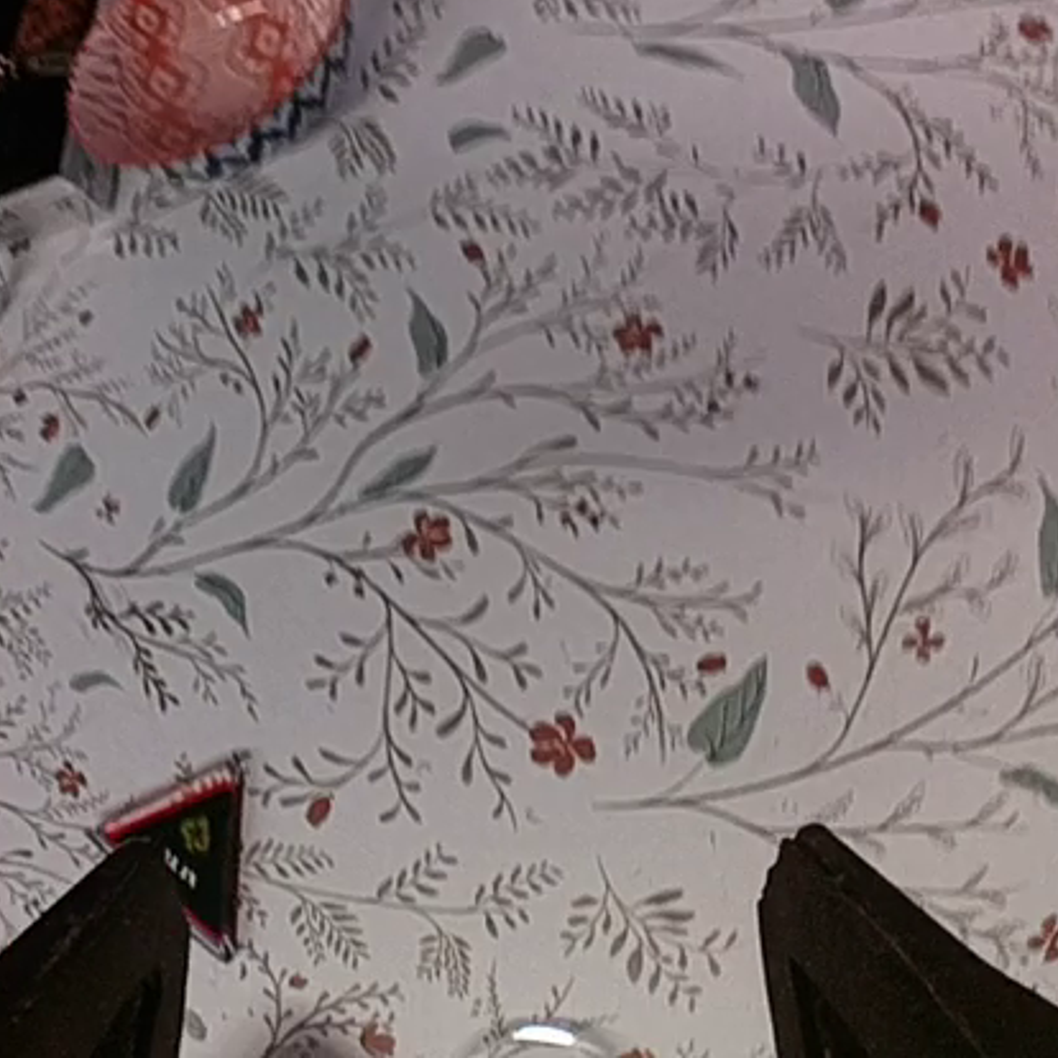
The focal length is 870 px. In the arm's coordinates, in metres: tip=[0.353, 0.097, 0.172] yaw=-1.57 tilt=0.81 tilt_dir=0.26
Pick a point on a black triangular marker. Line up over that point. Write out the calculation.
Black triangular marker: pixel (192, 821)
Going straight down, the gripper lands at: (620, 787)
Offset right in the image ≈ -0.141 m
Offset up in the image ≈ -0.013 m
Image right, in the arm's axes = (cos(yaw), sin(yaw)) = (cos(-1.57), sin(-1.57)) = (0.001, -1.000)
Image up, in the arm's axes = (-sin(yaw), cos(yaw)) = (1.000, 0.001)
Move = offset right × image right + offset up × image up = -0.141 × (0.001, -1.000) + (-0.013) × (1.000, 0.001) = (-0.013, 0.141) m
New position = tip + move = (0.353, 0.097) + (-0.013, 0.141) = (0.340, 0.238) m
Distance to move = √((-0.013)² + 0.141²) = 0.142 m
Lined up before the move (within 0.02 m)? 0.142 ≥ 0.02, so no
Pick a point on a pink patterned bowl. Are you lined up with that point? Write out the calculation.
Pink patterned bowl: pixel (233, 16)
Going straight down, the gripper lands at: (620, 787)
Offset right in the image ≈ -0.125 m
Offset up in the image ≈ 0.294 m
Image right, in the arm's axes = (cos(yaw), sin(yaw)) = (cos(-1.57), sin(-1.57)) = (0.001, -1.000)
Image up, in the arm's axes = (-sin(yaw), cos(yaw)) = (1.000, 0.001)
Move = offset right × image right + offset up × image up = -0.125 × (0.001, -1.000) + 0.294 × (1.000, 0.001) = (0.294, 0.125) m
New position = tip + move = (0.353, 0.097) + (0.294, 0.125) = (0.647, 0.222) m
Distance to move = √(0.294² + 0.125²) = 0.319 m
Lined up (within 0.02 m)? 0.319 ≥ 0.02, so no
